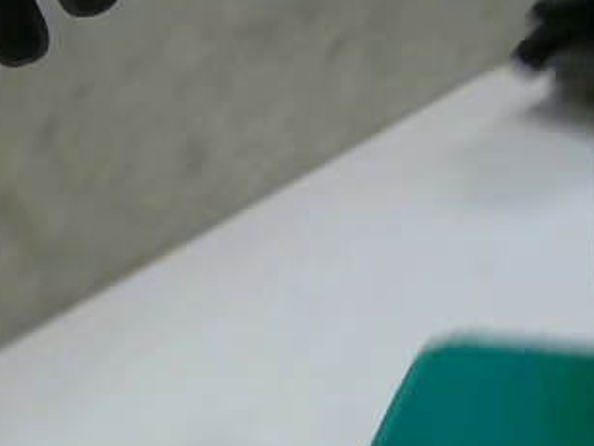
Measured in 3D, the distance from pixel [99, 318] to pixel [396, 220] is 25.5cm.
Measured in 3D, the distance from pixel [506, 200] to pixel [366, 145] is 30.9cm.
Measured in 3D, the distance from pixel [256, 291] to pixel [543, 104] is 35.3cm.
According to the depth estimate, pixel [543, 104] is 71.6cm from the camera.
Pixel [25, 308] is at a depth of 64.9cm.
